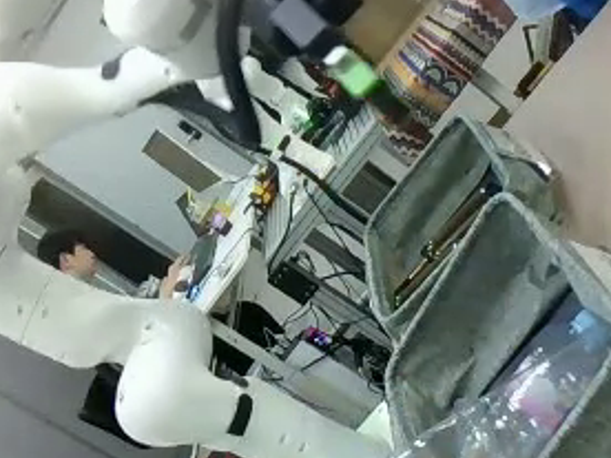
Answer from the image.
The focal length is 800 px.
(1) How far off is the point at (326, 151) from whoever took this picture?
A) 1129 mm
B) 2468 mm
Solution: B) 2468 mm
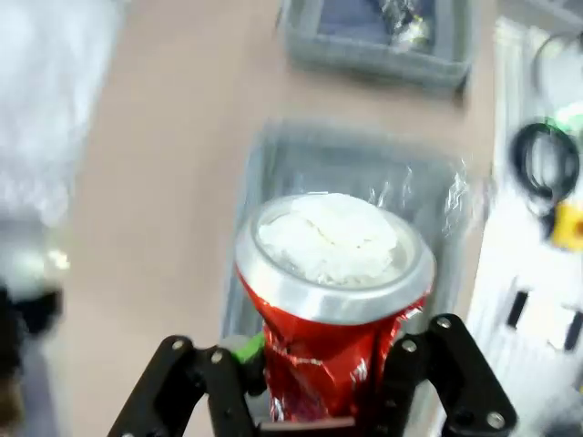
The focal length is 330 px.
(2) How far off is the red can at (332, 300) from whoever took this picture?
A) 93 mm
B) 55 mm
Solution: A) 93 mm
